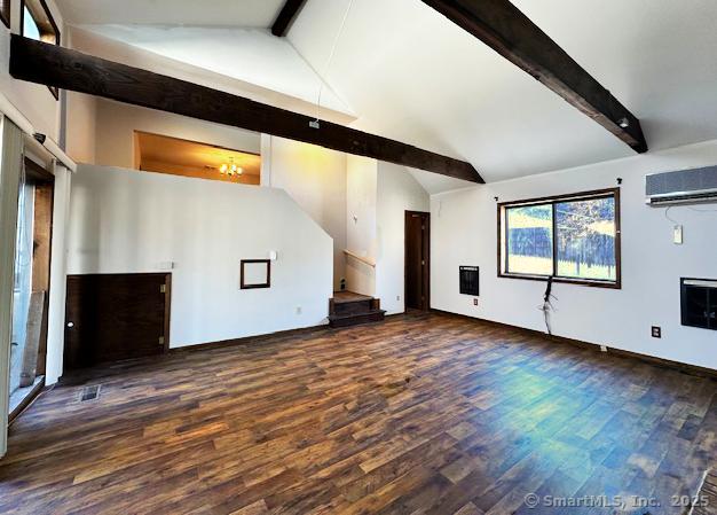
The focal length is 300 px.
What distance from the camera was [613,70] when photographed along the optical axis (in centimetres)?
302

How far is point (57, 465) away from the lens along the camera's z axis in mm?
1980

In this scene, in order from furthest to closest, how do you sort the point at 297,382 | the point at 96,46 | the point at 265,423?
the point at 96,46 → the point at 297,382 → the point at 265,423

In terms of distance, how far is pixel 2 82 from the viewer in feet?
6.97

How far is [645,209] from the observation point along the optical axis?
3932 mm

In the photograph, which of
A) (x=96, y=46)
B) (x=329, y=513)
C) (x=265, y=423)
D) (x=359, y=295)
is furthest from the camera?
(x=359, y=295)

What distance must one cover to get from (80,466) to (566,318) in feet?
19.2

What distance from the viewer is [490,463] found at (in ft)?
6.61

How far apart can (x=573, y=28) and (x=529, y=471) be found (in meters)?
3.79

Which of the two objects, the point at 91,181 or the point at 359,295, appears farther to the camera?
the point at 359,295

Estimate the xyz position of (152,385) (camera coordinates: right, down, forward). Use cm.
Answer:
(-219, 137, 316)

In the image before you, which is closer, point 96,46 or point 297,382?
point 297,382

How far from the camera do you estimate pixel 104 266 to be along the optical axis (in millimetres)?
3723

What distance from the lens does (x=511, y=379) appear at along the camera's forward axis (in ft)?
11.1

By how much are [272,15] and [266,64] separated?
0.67 meters

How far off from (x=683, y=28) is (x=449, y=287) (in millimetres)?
4836

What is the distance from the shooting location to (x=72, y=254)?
3578mm

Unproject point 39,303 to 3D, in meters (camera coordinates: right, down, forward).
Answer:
(-3.22, 0.46, 2.98)

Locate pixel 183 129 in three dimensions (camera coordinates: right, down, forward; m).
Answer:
(-3.25, -2.39, 5.50)

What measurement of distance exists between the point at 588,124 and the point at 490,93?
1292 mm

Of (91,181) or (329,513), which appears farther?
(91,181)

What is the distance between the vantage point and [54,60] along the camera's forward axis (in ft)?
7.96

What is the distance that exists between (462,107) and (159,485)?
5114 mm
